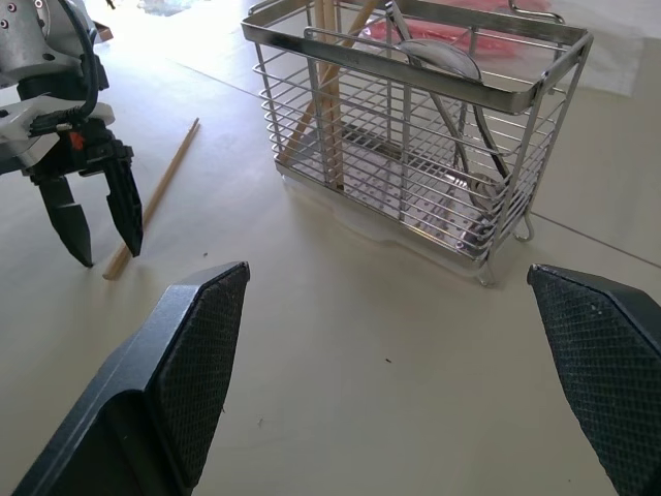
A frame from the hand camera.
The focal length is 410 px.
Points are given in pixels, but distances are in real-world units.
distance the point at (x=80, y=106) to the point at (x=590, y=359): 31.9 cm
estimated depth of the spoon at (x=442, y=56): 18.8 cm
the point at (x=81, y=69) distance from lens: 28.1 cm
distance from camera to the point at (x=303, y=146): 37.8 cm
